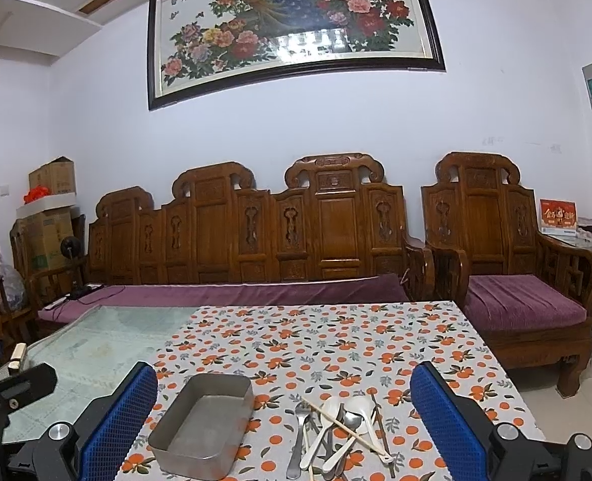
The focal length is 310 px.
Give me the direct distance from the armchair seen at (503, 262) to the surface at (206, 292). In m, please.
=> approximately 1.57 meters
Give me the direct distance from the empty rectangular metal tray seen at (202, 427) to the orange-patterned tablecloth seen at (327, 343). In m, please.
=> approximately 0.37 meters
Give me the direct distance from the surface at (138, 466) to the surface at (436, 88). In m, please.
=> approximately 1.93 meters
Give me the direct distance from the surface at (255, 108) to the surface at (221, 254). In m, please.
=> approximately 0.86 meters
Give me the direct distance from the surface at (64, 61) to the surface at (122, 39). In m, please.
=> approximately 0.76 meters
